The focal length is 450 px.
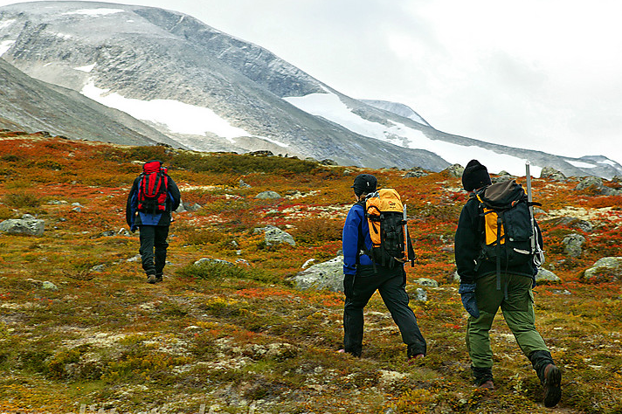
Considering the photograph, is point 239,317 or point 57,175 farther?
point 57,175

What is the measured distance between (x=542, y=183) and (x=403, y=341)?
117 ft

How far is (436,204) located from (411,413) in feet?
78.7

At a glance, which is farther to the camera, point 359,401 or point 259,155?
point 259,155

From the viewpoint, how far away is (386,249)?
21.3 feet

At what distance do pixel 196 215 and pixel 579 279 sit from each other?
62.5 feet

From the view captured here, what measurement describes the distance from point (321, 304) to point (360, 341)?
347 centimetres

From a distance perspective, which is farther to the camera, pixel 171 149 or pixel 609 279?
pixel 171 149

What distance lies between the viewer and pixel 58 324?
7.44m

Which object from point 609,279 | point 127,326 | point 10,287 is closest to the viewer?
point 127,326

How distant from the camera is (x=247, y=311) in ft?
29.8

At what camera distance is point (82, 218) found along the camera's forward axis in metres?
21.6

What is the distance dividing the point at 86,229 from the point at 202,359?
15.9 m

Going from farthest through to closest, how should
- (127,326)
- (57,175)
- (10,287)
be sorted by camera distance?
(57,175) → (10,287) → (127,326)

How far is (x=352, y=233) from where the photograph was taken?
6606mm

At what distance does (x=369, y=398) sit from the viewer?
521cm

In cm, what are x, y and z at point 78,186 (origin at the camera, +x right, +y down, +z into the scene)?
(-1691, -147, 3304)

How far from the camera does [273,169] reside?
46.1m

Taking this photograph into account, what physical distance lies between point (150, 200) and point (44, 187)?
25.2 m

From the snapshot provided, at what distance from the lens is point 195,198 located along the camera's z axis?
2996cm

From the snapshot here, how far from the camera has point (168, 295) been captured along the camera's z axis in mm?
9898

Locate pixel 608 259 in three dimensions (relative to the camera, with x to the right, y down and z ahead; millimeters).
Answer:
(9837, 1751, 14590)

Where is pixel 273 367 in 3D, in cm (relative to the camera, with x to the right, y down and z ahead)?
(-51, 222, 616)
